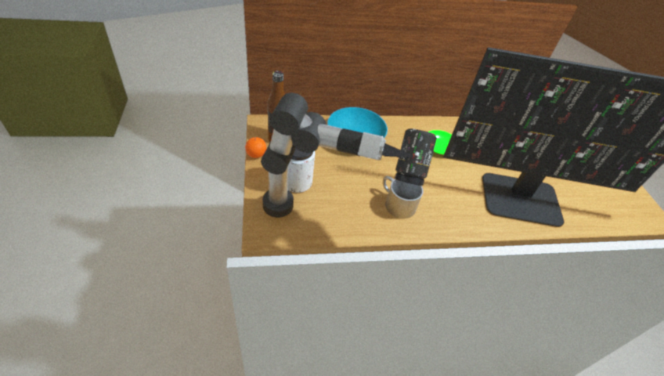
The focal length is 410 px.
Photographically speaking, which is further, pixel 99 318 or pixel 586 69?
pixel 99 318

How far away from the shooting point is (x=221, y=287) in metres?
1.81

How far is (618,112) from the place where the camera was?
0.94 metres

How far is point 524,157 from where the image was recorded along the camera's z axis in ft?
3.54

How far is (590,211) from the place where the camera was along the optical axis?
119.2cm

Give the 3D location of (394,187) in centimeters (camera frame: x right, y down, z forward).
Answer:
(17.3, -0.1, 112.3)

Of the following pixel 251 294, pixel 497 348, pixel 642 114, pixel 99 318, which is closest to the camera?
pixel 251 294

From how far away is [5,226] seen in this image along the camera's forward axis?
190.8cm

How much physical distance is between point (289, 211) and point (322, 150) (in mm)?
275

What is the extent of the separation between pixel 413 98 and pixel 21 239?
1.91 m

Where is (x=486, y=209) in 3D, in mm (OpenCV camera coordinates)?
(442, 61, 1157)

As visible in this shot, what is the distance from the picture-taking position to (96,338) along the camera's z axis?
1.61 metres

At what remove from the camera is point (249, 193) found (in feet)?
3.64

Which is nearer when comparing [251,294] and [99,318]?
[251,294]

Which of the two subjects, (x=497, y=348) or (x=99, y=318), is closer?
(x=497, y=348)

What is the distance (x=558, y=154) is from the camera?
1.06 metres

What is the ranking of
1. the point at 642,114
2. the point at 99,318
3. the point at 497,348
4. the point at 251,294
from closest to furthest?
the point at 251,294 → the point at 642,114 → the point at 497,348 → the point at 99,318

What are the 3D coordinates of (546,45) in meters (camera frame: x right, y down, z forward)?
(0.890, -0.592, 1.678)

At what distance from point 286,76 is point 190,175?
928mm

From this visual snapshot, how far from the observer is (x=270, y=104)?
1.15m

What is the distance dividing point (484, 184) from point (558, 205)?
0.22m

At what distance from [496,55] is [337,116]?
1.808ft

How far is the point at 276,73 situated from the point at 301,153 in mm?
244
